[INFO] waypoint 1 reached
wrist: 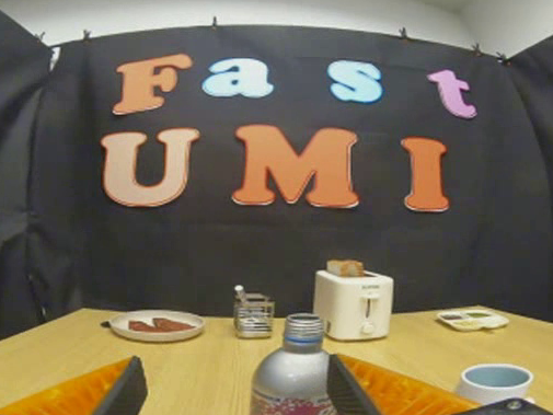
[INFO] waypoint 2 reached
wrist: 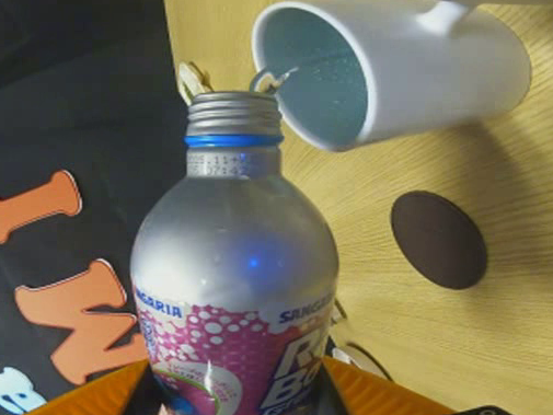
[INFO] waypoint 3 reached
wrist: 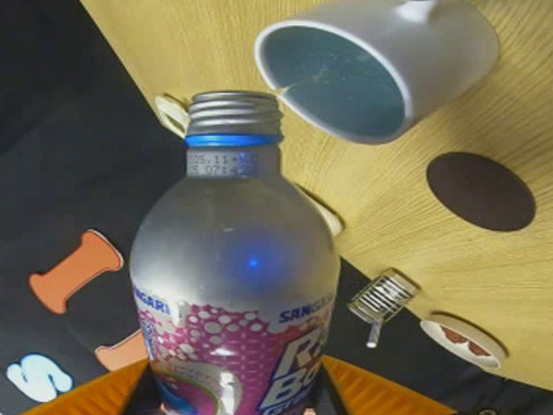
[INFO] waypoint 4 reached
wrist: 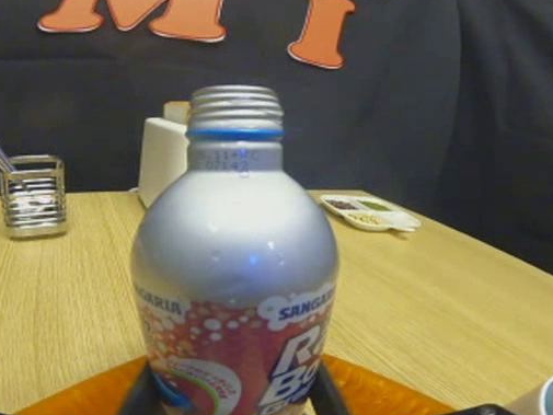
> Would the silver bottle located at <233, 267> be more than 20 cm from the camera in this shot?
no
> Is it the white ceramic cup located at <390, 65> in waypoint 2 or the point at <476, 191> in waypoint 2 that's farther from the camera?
the point at <476, 191> in waypoint 2
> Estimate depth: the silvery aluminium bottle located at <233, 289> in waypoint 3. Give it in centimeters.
8 cm
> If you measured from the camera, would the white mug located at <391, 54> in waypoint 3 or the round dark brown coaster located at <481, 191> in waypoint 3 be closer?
the white mug
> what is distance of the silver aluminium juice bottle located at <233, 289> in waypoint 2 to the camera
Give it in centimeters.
8 cm
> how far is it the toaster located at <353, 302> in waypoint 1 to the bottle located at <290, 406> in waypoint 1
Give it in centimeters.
46 cm
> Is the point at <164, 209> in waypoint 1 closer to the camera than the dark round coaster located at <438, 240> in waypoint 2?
no
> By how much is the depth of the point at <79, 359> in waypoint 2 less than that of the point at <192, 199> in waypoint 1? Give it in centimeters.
29 cm
